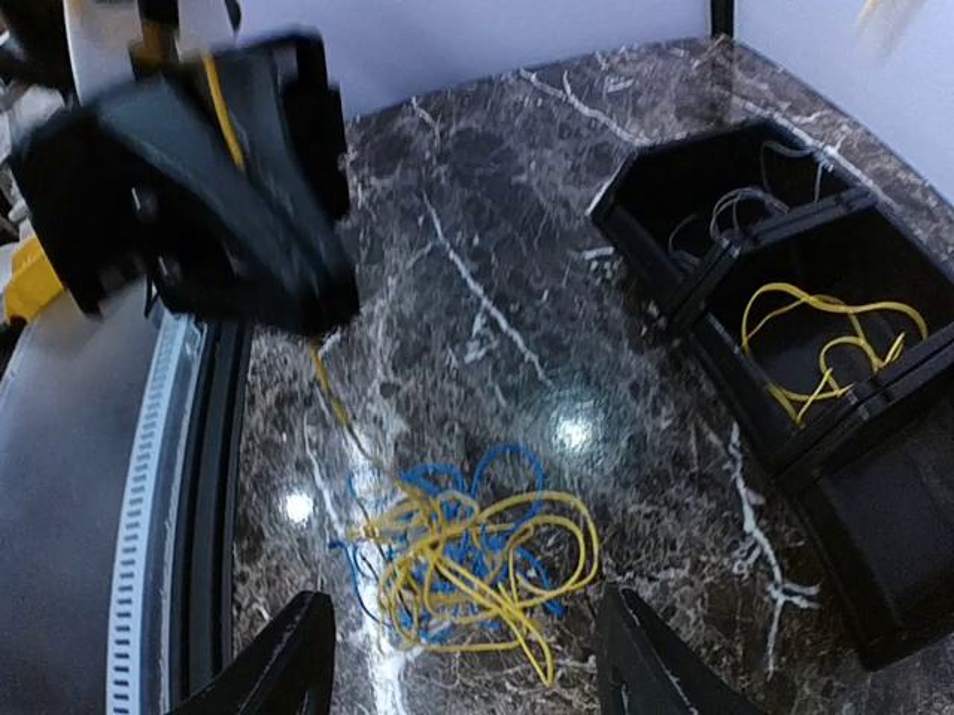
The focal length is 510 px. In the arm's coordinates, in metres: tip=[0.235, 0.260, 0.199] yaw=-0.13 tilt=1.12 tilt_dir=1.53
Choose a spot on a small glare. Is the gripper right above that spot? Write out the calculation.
Small glare: pixel (300, 505)
Spot straight below the gripper: (535, 667)
Error right in the image ≈ -0.152 m
Error up in the image ≈ 0.107 m
Image right, in the arm's axes = (cos(yaw), sin(yaw)) = (cos(-0.13), sin(-0.13)) = (0.992, -0.130)
Image up, in the arm's axes = (-sin(yaw), cos(yaw)) = (0.130, 0.992)
Move = error right × image right + error up × image up = -0.152 × (0.992, -0.130) + 0.107 × (0.130, 0.992) = (-0.137, 0.126) m
Goal = tip + move = (0.235, 0.260) + (-0.137, 0.126) = (0.098, 0.386) m
Distance to move = √((-0.137)² + 0.126²) = 0.186 m
Lined up (within 0.02 m)? 0.186 ≥ 0.02, so no
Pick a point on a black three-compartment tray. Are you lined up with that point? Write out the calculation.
Black three-compartment tray: pixel (862, 472)
Spot straight below the gripper: (535, 667)
Error right in the image ≈ 0.211 m
Error up in the image ≈ 0.076 m
Image right, in the arm's axes = (cos(yaw), sin(yaw)) = (cos(-0.13), sin(-0.13)) = (0.992, -0.130)
Image up, in the arm's axes = (-sin(yaw), cos(yaw)) = (0.130, 0.992)
Move = error right × image right + error up × image up = 0.211 × (0.992, -0.130) + 0.076 × (0.130, 0.992) = (0.219, 0.048) m
Goal = tip + move = (0.235, 0.260) + (0.219, 0.048) = (0.454, 0.308) m
Distance to move = √(0.219² + 0.048²) = 0.224 m
Lined up (within 0.02 m)? 0.224 ≥ 0.02, so no
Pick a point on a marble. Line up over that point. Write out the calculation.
Marble: pixel (504, 328)
Spot straight below the gripper: (535, 667)
Error right in the image ≈ -0.006 m
Error up in the image ≈ 0.232 m
Image right, in the arm's axes = (cos(yaw), sin(yaw)) = (cos(-0.13), sin(-0.13)) = (0.992, -0.130)
Image up, in the arm's axes = (-sin(yaw), cos(yaw)) = (0.130, 0.992)
Move = error right × image right + error up × image up = -0.006 × (0.992, -0.130) + 0.232 × (0.130, 0.992) = (0.024, 0.231) m
Goal = tip + move = (0.235, 0.260) + (0.024, 0.231) = (0.259, 0.491) m
Distance to move = √(0.024² + 0.231²) = 0.232 m
Lined up already (within 0.02 m)? 0.232 ≥ 0.02, so no
